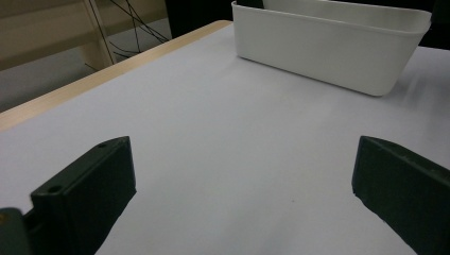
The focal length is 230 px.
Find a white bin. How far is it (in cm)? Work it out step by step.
Pixel: (344, 44)
Edge pixels: (234, 36), (411, 54)
Span in pixels = sqrt((411 - 234)^2 + (54 - 36)^2) = 178 px
Actual span: about 26.2 cm
Distance from the camera = focal length * actual span / span in pixels = 230 * 26.2 / 178 = 33.9 cm
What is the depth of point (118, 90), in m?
0.373
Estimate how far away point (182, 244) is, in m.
0.188
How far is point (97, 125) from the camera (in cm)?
30.8
